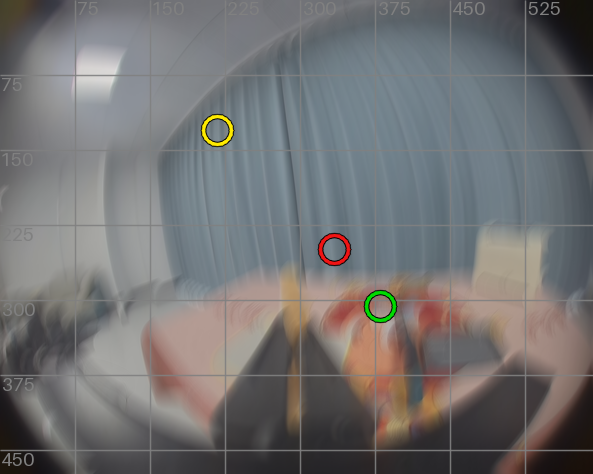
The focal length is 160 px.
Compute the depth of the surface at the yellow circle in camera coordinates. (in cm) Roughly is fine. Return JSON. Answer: {"result_cm": 154}
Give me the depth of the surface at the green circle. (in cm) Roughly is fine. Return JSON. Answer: {"result_cm": 39}
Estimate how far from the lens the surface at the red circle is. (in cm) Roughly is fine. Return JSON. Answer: {"result_cm": 111}
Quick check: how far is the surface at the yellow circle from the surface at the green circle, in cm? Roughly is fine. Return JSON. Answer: {"result_cm": 217}
